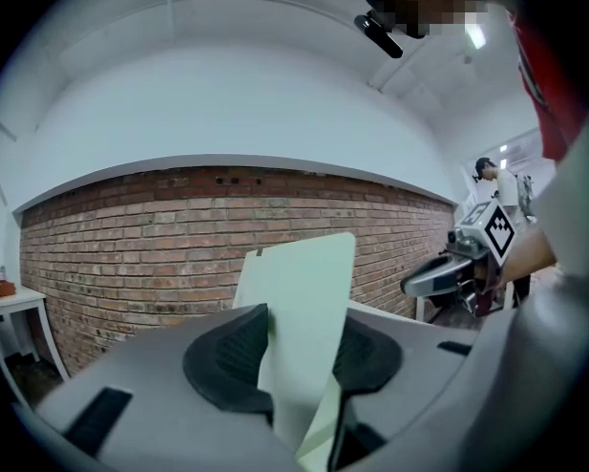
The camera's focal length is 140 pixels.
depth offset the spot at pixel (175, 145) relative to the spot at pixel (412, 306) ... -56.9 cm
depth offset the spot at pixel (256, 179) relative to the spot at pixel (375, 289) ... -16.7 cm
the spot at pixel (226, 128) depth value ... 54.8 cm
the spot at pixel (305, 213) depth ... 77.7 cm
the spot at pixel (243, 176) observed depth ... 69.2 cm
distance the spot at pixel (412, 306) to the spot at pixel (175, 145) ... 199.3 cm
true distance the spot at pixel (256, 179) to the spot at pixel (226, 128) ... 29.1 cm
